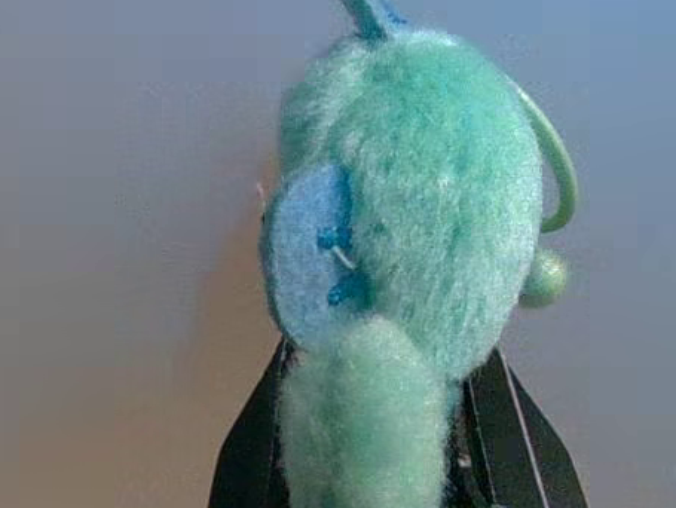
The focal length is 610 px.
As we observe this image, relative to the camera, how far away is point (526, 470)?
0.07 metres

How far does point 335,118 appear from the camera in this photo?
7.6 centimetres

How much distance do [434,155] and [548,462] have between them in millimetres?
39

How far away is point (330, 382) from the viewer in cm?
6.4

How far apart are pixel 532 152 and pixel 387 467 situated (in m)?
0.04

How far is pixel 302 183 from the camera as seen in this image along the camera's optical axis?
0.237ft

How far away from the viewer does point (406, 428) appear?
0.06 m

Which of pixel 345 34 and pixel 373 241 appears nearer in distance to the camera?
pixel 373 241

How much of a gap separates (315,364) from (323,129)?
0.03 metres

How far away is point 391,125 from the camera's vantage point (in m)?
0.07

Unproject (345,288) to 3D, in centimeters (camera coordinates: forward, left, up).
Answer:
(6.9, -0.1, -0.4)

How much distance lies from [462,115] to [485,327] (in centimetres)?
2.6

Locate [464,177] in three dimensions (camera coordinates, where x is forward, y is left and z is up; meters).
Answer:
(0.072, -0.015, 0.009)

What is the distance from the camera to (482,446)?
7.3cm

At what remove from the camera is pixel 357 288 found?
0.227 feet

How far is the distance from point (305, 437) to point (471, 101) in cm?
4.6

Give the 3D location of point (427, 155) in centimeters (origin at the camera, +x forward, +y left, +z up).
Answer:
(7.2, -1.1, 1.2)

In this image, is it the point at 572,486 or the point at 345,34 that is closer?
the point at 572,486

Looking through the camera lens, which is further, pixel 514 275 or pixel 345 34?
pixel 345 34

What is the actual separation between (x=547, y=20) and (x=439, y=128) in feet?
0.14

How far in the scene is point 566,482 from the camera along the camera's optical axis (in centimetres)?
7.1
